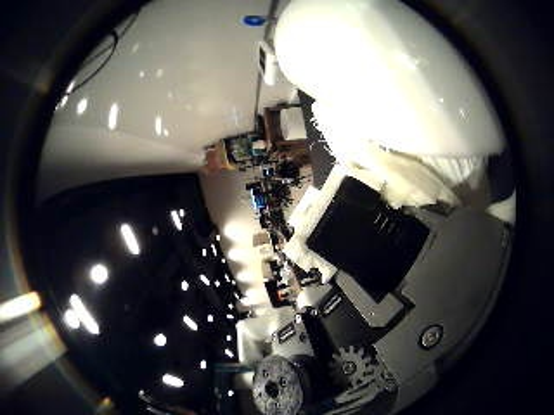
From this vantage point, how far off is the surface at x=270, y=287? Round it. 196 centimeters.
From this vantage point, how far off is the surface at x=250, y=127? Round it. 171 centimeters.
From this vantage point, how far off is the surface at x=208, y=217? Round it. 607 centimeters.
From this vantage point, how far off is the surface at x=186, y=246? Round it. 404 centimeters.
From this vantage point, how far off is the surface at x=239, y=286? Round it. 664 centimeters.
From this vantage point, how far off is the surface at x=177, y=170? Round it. 377 centimeters.
